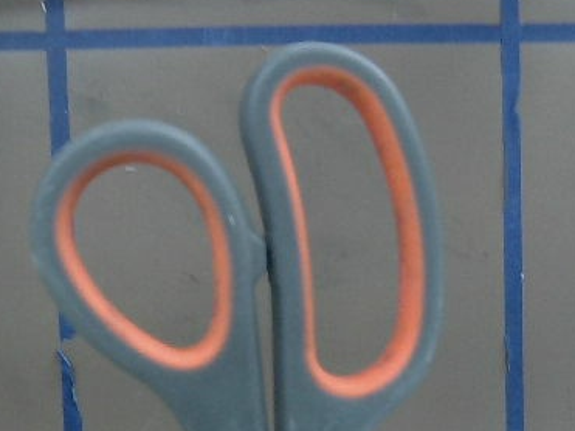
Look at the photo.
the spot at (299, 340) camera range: 13.9 cm
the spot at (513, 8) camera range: 40.4 cm
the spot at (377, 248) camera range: 39.0 cm
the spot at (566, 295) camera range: 40.4 cm
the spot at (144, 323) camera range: 37.1 cm
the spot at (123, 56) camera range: 37.4 cm
